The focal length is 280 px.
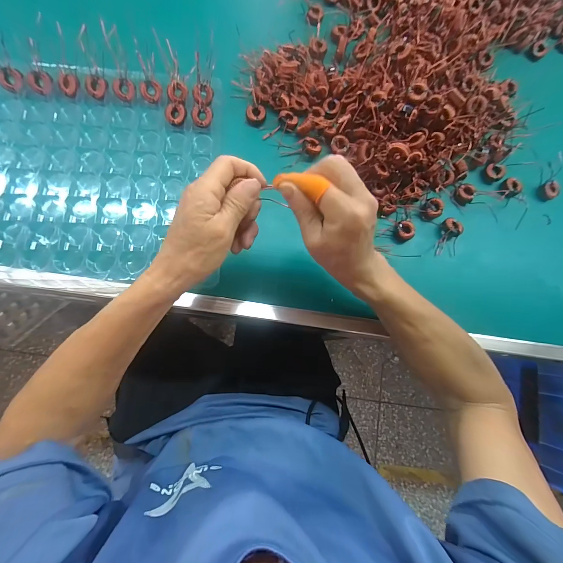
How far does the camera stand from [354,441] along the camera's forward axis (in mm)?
981

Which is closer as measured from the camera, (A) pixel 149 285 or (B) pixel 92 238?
(A) pixel 149 285

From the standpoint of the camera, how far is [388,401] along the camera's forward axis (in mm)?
1039

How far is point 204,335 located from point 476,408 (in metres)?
0.391

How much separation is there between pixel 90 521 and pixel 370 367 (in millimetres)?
977

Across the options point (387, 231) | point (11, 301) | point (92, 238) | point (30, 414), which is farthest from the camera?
point (11, 301)

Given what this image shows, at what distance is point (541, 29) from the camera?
467mm

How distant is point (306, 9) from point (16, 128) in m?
0.443

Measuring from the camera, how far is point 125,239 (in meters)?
0.329

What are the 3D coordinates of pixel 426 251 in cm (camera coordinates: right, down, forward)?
(19.7, -4.1, 38.0)

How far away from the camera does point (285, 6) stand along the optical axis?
0.440 metres

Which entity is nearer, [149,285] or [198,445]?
[149,285]

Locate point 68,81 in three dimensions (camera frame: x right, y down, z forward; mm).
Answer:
(-273, -256, 357)

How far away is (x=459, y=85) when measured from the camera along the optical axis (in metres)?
0.415

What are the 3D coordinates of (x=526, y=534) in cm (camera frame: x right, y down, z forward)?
(16.5, 17.0, 18.8)

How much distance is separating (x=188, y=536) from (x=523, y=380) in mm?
1153

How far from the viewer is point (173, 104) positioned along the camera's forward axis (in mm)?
366

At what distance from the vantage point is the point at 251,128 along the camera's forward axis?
390mm

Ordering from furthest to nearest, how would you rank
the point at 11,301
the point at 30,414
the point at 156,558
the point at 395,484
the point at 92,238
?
the point at 395,484
the point at 11,301
the point at 92,238
the point at 30,414
the point at 156,558

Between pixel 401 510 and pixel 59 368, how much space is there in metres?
0.295

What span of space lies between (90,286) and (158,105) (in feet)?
0.828

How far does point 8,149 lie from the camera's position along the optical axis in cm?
34.1
